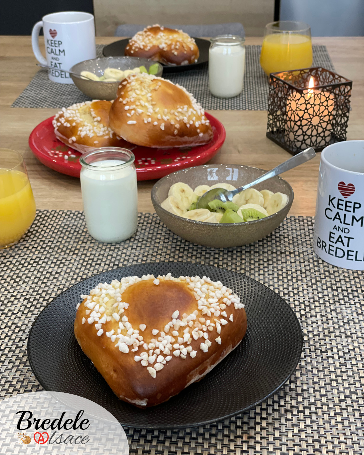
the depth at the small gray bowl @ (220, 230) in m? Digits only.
0.741

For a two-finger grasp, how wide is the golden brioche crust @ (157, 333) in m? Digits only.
0.136

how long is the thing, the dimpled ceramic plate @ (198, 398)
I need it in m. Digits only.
0.225

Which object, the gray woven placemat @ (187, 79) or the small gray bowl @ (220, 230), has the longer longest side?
gray woven placemat

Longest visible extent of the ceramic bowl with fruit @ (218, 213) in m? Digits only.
0.144

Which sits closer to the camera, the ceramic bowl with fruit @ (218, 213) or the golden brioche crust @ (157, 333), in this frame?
golden brioche crust

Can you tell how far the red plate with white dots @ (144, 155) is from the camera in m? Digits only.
0.950

